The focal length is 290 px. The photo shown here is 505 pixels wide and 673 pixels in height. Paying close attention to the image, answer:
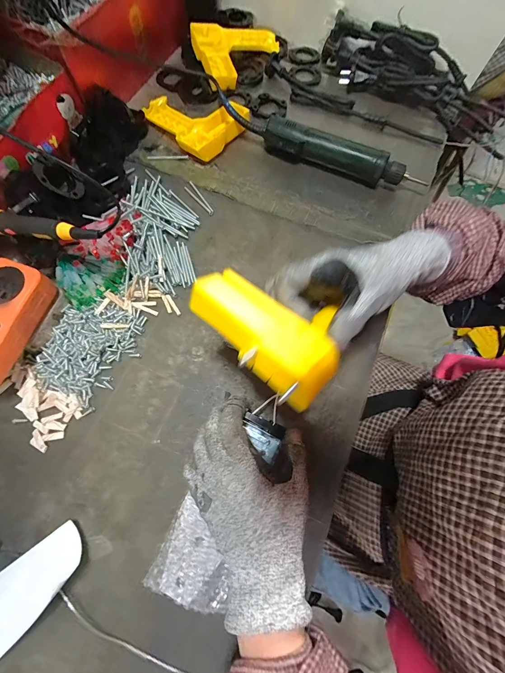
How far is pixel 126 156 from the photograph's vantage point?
1.406 feet

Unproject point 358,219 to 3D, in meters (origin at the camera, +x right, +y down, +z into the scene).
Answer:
(0.152, -0.169, 0.412)

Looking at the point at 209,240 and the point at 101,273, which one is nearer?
the point at 101,273

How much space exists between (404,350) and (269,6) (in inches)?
42.81

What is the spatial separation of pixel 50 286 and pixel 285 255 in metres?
0.280

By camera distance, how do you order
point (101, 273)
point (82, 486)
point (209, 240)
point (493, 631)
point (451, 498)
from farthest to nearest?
point (209, 240)
point (101, 273)
point (82, 486)
point (451, 498)
point (493, 631)

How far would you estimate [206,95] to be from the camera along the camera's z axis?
1.600ft

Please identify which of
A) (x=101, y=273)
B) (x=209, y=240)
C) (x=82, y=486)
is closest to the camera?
(x=82, y=486)

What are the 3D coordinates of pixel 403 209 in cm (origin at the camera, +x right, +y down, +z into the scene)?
(22.4, -18.9, 42.6)

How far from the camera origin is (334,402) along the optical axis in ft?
1.071

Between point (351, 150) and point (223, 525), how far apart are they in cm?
48.7

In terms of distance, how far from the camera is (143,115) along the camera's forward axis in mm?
446

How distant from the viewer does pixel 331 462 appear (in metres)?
0.308

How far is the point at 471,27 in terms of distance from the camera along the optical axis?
408mm

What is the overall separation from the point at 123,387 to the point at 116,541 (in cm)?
14.8

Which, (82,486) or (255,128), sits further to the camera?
(255,128)

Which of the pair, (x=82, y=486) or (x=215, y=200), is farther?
(x=215, y=200)

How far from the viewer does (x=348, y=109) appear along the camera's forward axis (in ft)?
1.559

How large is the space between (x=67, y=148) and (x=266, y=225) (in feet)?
0.985

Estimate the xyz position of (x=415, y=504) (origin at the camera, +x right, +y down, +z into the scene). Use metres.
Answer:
(0.153, 0.158, 0.270)

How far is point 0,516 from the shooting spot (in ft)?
0.918

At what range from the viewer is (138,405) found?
317mm

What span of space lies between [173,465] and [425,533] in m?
0.240
